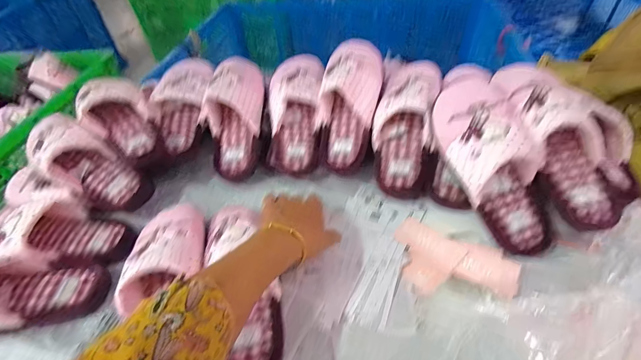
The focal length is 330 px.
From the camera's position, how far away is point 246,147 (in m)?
0.605

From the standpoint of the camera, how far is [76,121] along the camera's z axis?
555 mm

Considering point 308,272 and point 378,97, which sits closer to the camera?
point 308,272

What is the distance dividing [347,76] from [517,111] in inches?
10.19

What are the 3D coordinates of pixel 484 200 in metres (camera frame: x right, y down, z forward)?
(0.230, 0.028, 0.467)

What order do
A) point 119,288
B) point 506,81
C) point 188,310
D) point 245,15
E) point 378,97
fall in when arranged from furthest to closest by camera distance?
point 245,15
point 378,97
point 506,81
point 119,288
point 188,310

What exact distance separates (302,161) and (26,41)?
185.1 centimetres

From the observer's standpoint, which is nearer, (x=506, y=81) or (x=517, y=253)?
(x=517, y=253)

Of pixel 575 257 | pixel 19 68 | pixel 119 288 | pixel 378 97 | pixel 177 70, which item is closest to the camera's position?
pixel 119 288

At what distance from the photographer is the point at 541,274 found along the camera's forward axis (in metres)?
0.415

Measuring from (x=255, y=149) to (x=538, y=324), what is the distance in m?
0.484

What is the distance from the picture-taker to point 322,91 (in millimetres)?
560

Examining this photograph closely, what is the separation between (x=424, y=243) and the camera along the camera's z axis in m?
0.474

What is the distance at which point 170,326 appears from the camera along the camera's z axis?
26.5 cm

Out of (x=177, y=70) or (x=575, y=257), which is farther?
(x=177, y=70)

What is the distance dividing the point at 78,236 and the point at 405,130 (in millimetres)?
549

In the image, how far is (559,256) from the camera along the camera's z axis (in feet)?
1.437

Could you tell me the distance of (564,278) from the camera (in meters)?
0.397

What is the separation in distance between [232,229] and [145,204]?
0.226 metres

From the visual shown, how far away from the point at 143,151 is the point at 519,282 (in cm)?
58.2

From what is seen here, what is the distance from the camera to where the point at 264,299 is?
0.417 meters

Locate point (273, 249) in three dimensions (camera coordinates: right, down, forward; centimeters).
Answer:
(-5.1, 7.6, 36.4)

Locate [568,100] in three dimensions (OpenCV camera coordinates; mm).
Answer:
(332, -106, 445)
